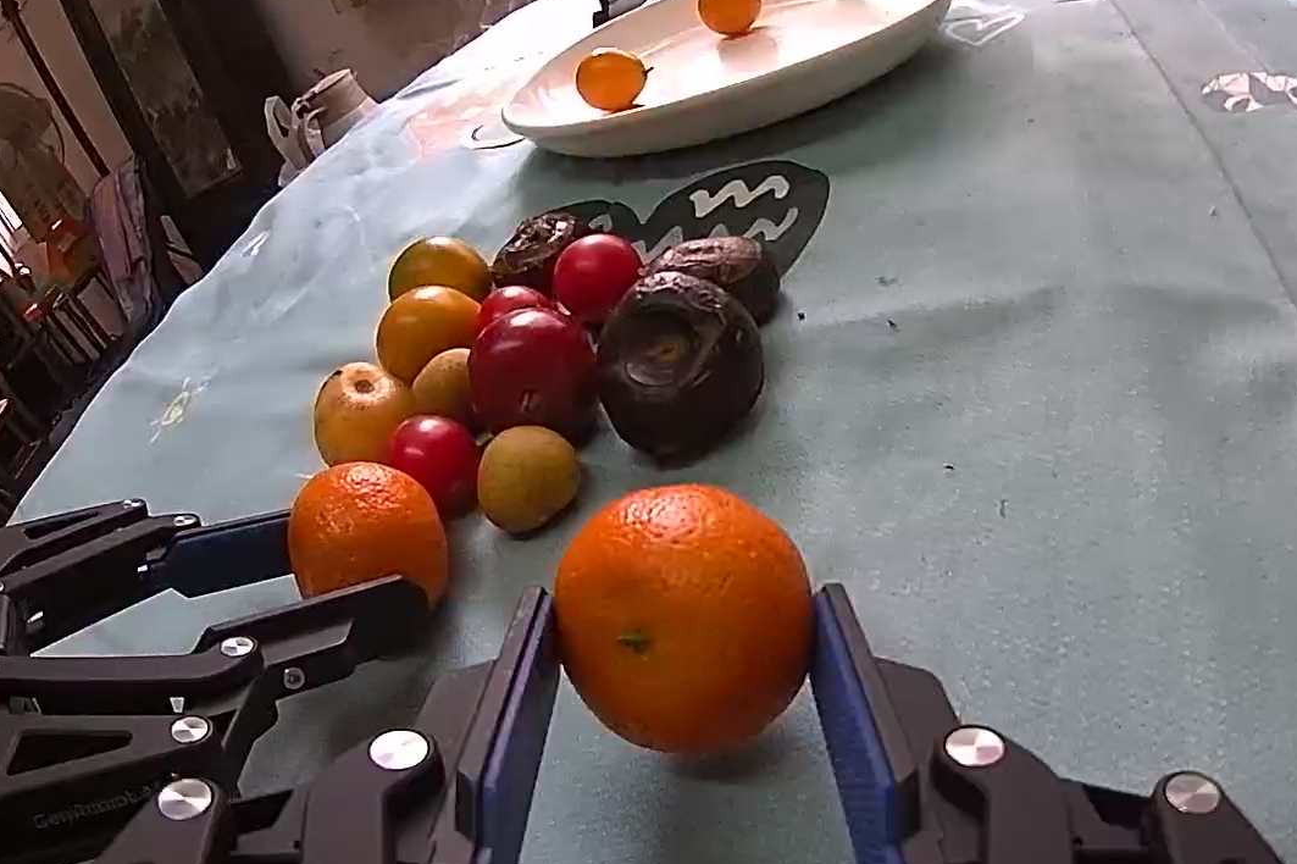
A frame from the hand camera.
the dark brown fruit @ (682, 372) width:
4.5cm.
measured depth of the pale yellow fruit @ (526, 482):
18.1cm.
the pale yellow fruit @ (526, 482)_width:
2.6cm.
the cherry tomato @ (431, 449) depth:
20.1cm.
